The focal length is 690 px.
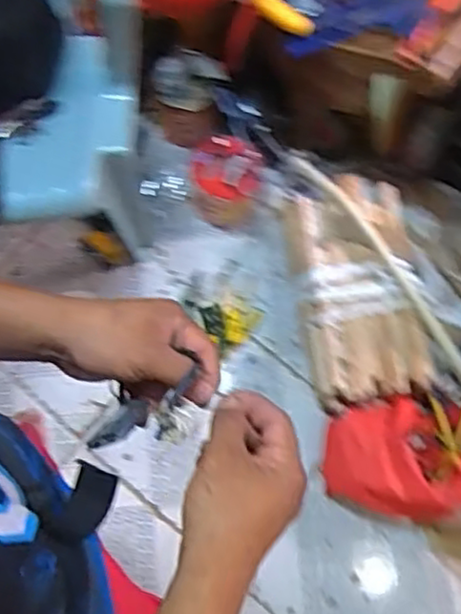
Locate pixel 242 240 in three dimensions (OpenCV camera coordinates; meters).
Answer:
(0.028, -0.151, 1.559)

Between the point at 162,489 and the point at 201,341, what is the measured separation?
0.957 meters

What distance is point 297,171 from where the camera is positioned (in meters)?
1.544

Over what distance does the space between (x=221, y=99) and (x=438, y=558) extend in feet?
3.412

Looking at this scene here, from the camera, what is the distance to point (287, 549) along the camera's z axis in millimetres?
1405

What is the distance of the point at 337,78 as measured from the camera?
49.37 inches

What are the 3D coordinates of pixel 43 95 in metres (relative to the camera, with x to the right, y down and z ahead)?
(-0.321, -0.362, 1.166)

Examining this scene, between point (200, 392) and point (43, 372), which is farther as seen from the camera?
point (43, 372)

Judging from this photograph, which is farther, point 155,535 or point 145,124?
point 145,124

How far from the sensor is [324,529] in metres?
1.415

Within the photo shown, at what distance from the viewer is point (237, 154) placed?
142.6cm

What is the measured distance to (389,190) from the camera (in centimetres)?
145.1

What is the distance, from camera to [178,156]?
160.1 centimetres

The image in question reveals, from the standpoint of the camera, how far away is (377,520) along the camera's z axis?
1433mm

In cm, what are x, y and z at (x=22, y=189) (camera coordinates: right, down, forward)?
(-36.2, -20.4, 118.4)

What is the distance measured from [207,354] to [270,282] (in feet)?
3.332

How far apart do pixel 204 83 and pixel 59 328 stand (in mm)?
1055

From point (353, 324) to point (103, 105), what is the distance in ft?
2.046

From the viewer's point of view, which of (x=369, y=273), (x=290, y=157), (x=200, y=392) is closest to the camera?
(x=200, y=392)

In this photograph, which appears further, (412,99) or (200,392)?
(412,99)

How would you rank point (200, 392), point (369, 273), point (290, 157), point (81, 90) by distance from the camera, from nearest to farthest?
1. point (200, 392)
2. point (81, 90)
3. point (369, 273)
4. point (290, 157)

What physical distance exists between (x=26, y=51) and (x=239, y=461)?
0.918 meters

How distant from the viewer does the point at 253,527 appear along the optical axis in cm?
44.9
